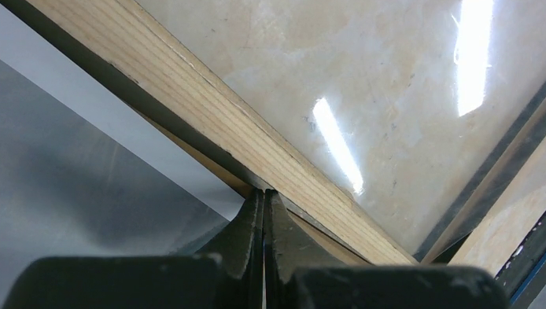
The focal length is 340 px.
From the camera, how far is the point at 333,27? Roughly is fine.
=> approx. 15cm
From the camera, how far is the point at 310,183? Roughly is fine.
=> approx. 16cm
From the camera, how far is the point at 195,126? Roughly is fine.
=> approx. 13cm
From the camera, how far is the point at 245,213? Roughly is fine.
=> approx. 11cm
From the camera, how far is the point at 131,112? Roughly is fine.
=> approx. 11cm
From the camera, how far is the point at 139,22? Roughly is fine.
=> approx. 11cm
